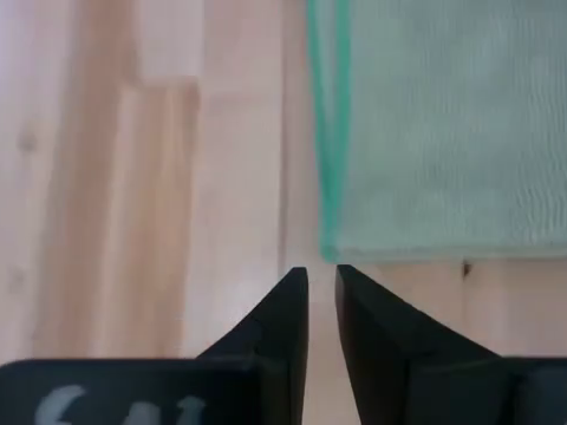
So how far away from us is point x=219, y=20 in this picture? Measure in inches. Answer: It's roughly 7.7 inches from the lens.
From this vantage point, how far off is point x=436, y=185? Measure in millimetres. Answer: That's 154 millimetres.
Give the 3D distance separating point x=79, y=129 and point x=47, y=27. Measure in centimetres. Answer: I'd say 7.2 centimetres.
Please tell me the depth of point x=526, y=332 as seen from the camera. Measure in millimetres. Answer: 139 millimetres or so.
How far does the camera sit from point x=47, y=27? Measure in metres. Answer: 0.220 metres or so.
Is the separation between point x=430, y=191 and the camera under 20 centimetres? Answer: Yep
